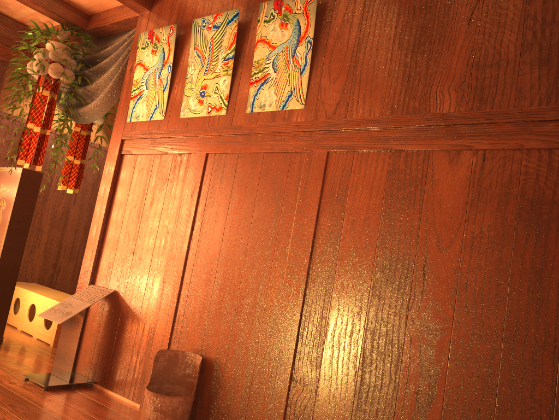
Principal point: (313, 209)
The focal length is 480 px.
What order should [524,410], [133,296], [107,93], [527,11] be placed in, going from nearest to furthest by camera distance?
1. [524,410]
2. [527,11]
3. [133,296]
4. [107,93]

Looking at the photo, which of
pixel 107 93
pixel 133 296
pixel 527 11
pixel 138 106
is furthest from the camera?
pixel 107 93

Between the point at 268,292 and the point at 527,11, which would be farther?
the point at 268,292

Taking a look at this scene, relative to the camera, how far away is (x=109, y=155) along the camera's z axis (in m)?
3.18

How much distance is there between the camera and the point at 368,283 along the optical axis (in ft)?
6.51

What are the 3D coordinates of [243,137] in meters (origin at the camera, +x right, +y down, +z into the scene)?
(-0.37, -0.38, 2.54)

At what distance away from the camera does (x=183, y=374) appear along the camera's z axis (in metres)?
2.43

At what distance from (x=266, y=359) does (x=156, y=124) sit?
161 centimetres

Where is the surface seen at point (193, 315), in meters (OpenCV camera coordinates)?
(-0.62, 0.55, 2.50)

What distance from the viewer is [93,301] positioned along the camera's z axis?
2809 millimetres

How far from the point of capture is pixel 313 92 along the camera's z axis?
7.62 ft

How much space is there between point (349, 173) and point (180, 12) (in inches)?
68.8

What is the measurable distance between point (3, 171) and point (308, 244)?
2638 mm

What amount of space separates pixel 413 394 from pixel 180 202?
1.64 m

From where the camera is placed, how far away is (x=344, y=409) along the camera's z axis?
1.93 meters

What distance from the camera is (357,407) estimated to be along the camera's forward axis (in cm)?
190

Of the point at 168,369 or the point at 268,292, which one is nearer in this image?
the point at 268,292

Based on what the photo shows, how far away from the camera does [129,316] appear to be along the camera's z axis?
2780 millimetres

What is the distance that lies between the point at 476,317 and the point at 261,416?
1049mm

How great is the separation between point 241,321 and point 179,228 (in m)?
0.70

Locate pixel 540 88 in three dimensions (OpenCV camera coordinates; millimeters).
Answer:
(816, -437, 1736)

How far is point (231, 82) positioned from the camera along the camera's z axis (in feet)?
8.74

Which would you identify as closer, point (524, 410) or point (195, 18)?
point (524, 410)
